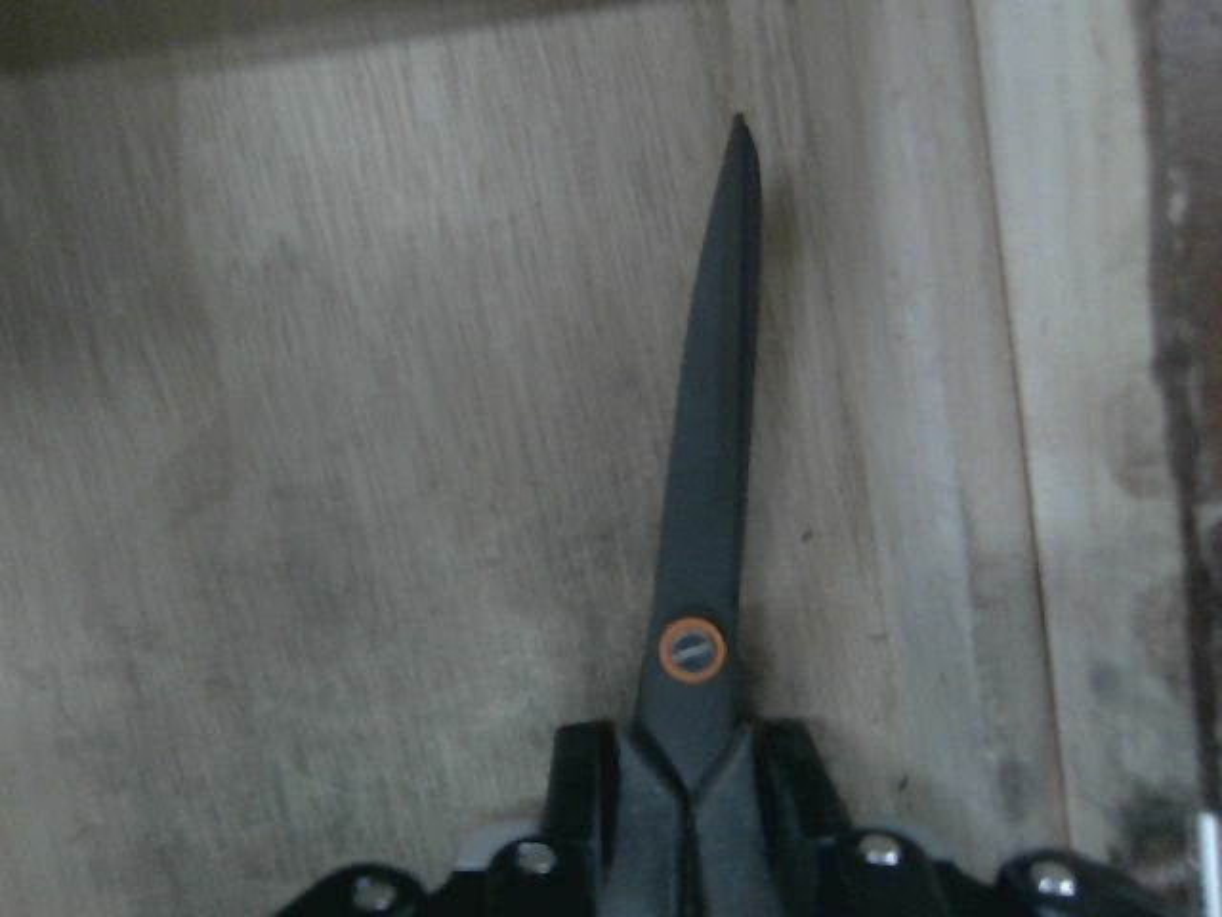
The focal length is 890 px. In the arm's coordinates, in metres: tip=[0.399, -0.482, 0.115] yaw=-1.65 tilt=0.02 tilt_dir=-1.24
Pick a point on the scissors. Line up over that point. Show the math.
Scissors: pixel (697, 810)
Spot straight below the gripper: (680, 781)
Error right in the image: about 0.001 m
Error up in the image: about 0.006 m, ignoring height (the point only appears below the landing spot because of the viewpoint)
Image right, in the arm's axes = (cos(yaw), sin(yaw)) = (cos(-1.65), sin(-1.65)) = (-0.079, -0.997)
Image up, in the arm's axes = (-sin(yaw), cos(yaw)) = (0.997, -0.079)
Move = error right * image right + error up * image up = 0.001 * (-0.079, -0.997) + 0.006 * (0.997, -0.079) = (0.006, -0.001) m
New position = tip + move = (0.399, -0.482) + (0.006, -0.001) = (0.405, -0.483) m
Length of the move = sqrt(0.006^2 + (-0.001)^2) = 0.006 m
Lined up before moving (within 0.02 m)? 0.006 < 0.02, so yes
